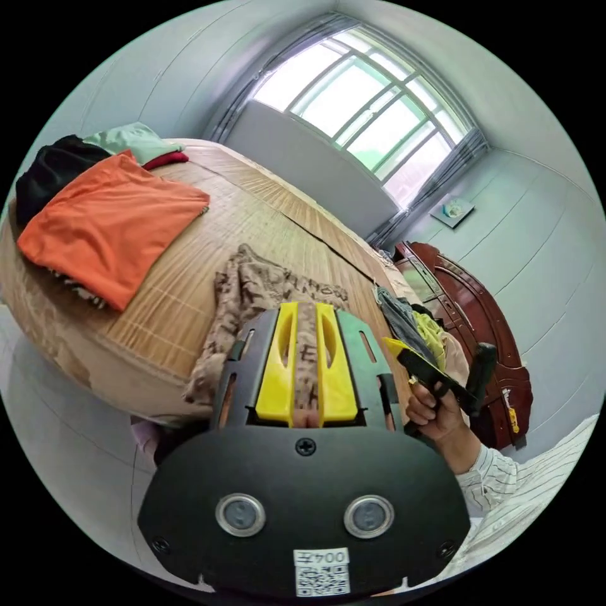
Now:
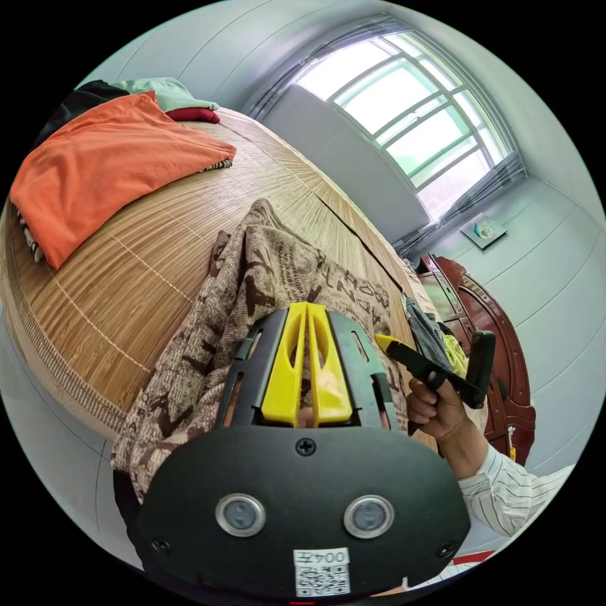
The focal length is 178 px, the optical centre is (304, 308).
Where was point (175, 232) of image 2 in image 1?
[188, 277]
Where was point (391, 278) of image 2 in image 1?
[361, 272]
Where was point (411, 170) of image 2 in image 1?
[373, 165]
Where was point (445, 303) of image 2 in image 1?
[423, 285]
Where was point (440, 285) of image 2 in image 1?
[416, 269]
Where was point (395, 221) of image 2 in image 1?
[367, 215]
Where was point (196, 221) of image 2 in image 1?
[198, 266]
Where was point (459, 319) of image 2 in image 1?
[438, 298]
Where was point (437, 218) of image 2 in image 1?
[406, 205]
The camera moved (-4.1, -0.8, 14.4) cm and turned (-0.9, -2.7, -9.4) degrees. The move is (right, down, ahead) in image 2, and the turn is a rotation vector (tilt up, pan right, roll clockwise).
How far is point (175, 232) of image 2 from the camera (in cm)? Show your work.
Match in image 1: (188, 277)
Lens distortion: too large to triangulate
Depth ≈ 17.6 cm
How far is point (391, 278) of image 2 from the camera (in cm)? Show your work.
Match in image 1: (361, 272)
Lens distortion: too large to triangulate
Depth ≈ 95.3 cm
